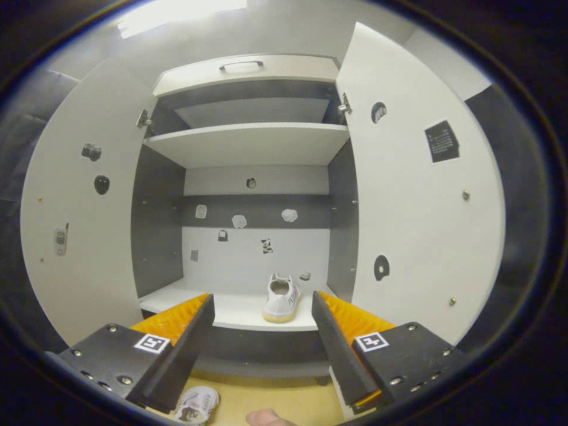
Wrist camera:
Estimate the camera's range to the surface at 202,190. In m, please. The depth is 0.617 m.
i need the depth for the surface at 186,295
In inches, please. It's 17.2 in away.
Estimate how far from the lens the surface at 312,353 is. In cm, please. 40.5 cm, roughly.
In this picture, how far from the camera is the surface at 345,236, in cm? The depth is 46.2 cm.
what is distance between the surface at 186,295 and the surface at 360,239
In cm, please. My estimate is 47.2 cm.
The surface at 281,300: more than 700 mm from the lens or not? No.
